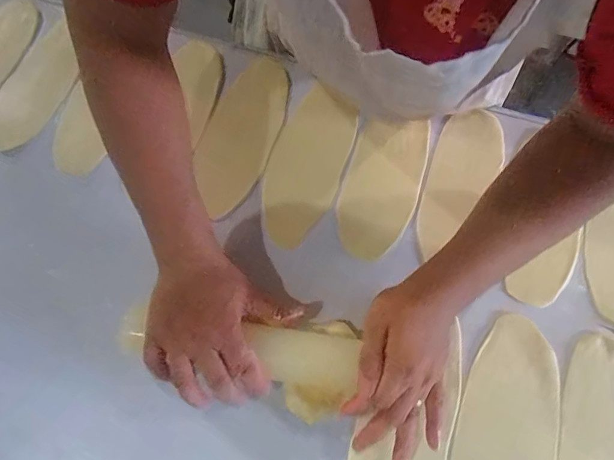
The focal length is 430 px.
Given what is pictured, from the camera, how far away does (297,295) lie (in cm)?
47.3

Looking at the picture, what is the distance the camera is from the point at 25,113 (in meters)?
0.54

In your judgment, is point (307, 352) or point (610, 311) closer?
point (307, 352)

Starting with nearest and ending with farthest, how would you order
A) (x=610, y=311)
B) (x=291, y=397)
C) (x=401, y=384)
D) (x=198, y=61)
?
(x=401, y=384) → (x=291, y=397) → (x=610, y=311) → (x=198, y=61)

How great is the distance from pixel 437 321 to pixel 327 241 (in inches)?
6.20

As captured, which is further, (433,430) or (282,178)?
(282,178)

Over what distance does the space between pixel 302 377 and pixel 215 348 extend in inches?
3.89

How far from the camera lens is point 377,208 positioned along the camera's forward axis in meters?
0.52

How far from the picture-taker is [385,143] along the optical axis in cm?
55.0

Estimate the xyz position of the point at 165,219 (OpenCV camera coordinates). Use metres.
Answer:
(-0.138, -0.010, 0.415)

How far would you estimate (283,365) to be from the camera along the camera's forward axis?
16.96 inches

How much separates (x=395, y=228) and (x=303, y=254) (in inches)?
4.44

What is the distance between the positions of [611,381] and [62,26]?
0.78 m

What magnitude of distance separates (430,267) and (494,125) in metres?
0.25

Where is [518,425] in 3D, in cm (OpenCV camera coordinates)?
(20.5, 19.0, 44.2)

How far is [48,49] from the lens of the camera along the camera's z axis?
0.56 metres

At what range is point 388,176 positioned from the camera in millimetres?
537

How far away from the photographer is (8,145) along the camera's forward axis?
20.56 inches

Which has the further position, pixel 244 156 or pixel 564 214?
pixel 244 156

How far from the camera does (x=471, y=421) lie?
1.448ft

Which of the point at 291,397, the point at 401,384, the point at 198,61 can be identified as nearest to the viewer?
the point at 401,384

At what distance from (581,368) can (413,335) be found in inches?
8.11

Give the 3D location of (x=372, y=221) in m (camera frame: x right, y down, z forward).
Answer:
(0.076, -0.011, 0.514)
